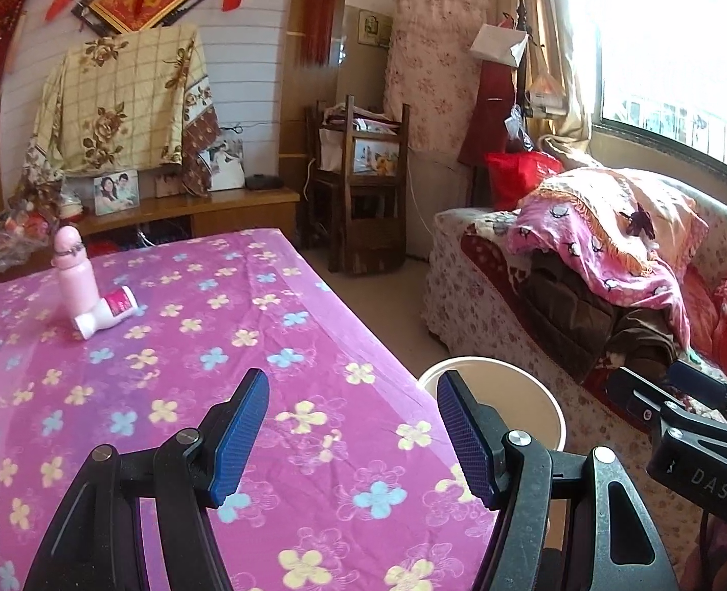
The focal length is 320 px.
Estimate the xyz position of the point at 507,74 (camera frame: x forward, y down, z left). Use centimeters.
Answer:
(115.8, -109.3, -72.4)

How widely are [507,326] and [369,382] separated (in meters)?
0.60

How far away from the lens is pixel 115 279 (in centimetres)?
52.5

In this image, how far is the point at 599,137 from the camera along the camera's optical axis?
3.824 feet

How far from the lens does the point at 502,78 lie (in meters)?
1.18

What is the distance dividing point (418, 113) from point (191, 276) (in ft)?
5.10

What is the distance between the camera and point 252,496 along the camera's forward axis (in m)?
0.22

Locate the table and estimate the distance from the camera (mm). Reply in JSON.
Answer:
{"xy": [305, 324], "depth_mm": 460}

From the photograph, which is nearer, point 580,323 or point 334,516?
point 334,516

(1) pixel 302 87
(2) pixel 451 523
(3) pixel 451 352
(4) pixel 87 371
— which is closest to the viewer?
(2) pixel 451 523

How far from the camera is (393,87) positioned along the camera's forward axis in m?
1.53

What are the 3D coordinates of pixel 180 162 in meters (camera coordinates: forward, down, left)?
(1.193, -0.627, 0.847)

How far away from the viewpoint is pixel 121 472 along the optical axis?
0.06 m

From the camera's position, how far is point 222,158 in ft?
4.93

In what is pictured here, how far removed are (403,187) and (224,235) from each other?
1108mm

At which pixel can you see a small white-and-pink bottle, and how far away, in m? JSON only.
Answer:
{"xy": [106, 314], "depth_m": 0.366}

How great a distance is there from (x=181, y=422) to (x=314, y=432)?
14.5cm

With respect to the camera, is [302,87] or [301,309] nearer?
[301,309]

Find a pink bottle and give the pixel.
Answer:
(73, 282)

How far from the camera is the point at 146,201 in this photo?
1.32 m
